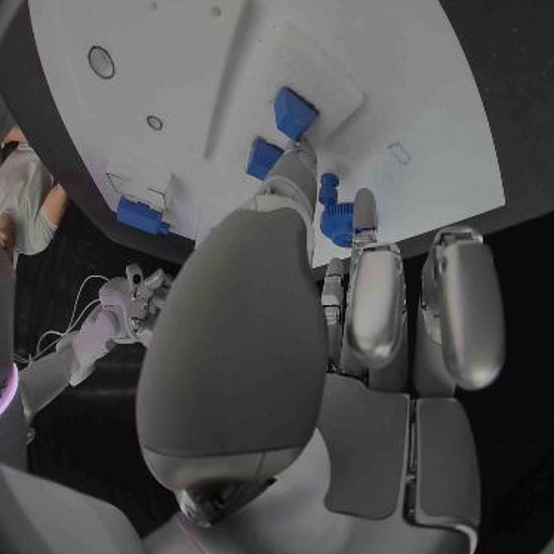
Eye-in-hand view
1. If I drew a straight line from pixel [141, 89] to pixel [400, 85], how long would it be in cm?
14.4
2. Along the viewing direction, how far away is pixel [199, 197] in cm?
21.1
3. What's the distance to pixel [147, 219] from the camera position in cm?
22.7
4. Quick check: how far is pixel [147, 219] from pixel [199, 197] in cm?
8.2
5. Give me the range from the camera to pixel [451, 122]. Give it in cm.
7.1
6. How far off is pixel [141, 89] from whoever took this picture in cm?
8.4
